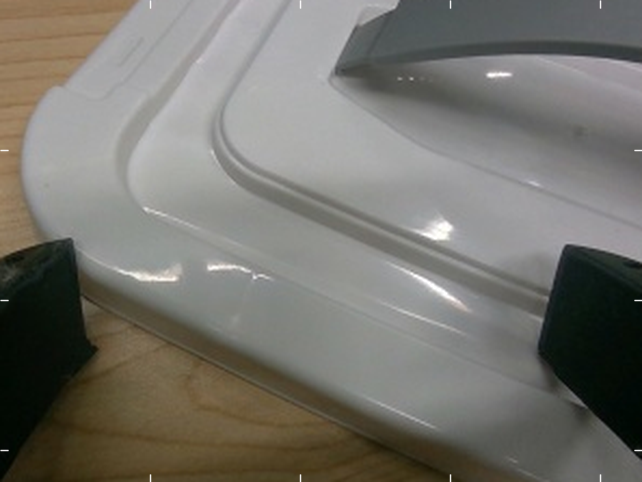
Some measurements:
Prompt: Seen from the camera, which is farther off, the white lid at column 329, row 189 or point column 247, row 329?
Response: white lid at column 329, row 189

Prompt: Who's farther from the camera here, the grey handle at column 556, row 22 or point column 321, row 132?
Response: point column 321, row 132

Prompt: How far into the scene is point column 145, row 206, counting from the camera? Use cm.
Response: 10.4

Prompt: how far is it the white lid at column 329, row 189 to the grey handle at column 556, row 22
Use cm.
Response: 5.6

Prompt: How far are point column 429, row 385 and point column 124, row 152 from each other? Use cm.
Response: 8.4

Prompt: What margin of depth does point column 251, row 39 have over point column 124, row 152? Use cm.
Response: 2.6

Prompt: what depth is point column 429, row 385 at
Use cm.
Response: 9.3

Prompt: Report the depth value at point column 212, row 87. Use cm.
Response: 12.2

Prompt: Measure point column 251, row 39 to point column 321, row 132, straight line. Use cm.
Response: 3.7

